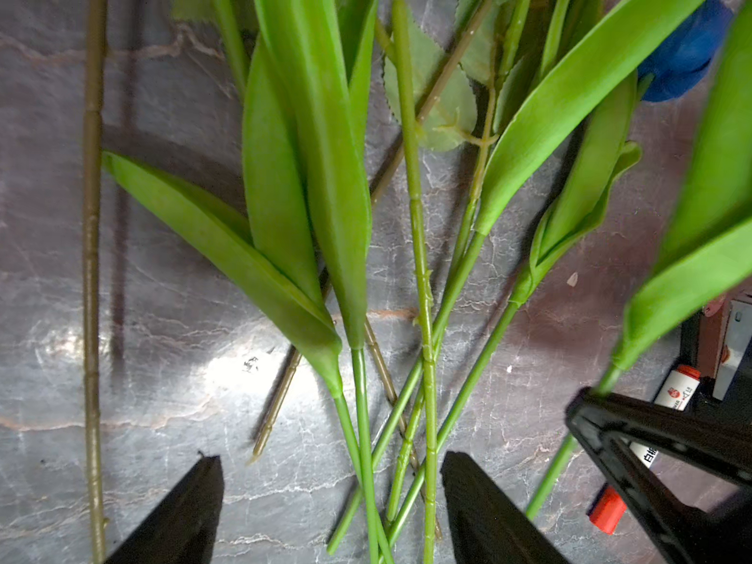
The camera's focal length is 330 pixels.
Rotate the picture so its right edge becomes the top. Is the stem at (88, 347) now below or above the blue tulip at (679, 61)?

Below

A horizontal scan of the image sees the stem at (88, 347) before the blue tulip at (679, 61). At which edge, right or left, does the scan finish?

Right

